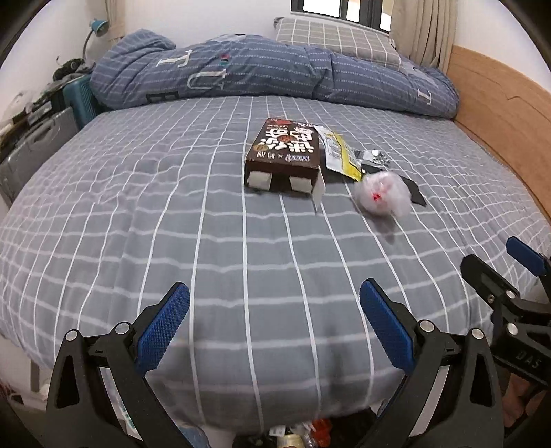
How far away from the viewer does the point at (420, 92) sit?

66.9 centimetres

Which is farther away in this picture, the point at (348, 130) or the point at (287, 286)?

the point at (348, 130)

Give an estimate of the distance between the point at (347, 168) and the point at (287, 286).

20.0 centimetres

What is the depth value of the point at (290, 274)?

19.1 centimetres

